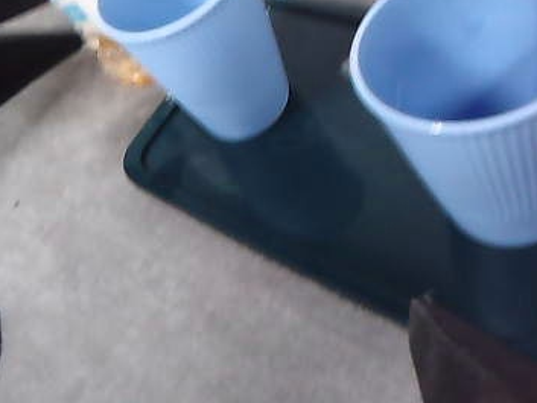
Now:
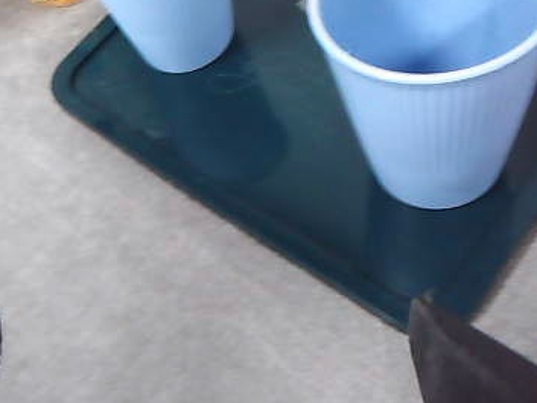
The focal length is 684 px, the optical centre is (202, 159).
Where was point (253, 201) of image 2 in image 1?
[330, 257]
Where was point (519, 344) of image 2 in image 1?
out of view
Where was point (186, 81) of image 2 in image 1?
[250, 146]
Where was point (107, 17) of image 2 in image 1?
[166, 98]
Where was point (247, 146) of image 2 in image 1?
[317, 203]
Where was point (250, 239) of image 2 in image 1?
[332, 295]
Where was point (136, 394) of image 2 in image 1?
out of view
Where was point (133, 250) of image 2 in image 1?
[219, 317]
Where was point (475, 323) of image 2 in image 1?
out of view
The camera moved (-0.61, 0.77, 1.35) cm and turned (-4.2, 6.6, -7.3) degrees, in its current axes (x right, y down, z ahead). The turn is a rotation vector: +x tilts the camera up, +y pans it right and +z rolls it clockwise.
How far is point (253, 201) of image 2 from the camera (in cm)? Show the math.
Match in image 1: (330, 257)
Lens distortion: small
With the camera's turn undone = (330, 257) rotated by (4.2, -6.6, 7.3) degrees = (239, 215)
Parallax in x = 239 − 253 = -14 px
Pixels from centre = 239 − 202 = 37 px
Depth = (focal length × move right − pixels from centre × move ahead) / parallax = (684 × (-0.61) − 37 × 1.35) / (-14) = (-417.24 − 49.95) / (-14) = -467.19 / (-14) = 33.4 cm
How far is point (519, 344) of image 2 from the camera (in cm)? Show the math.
Match in image 1: out of view, so can't triangulate
Depth ≈ 27.1 cm
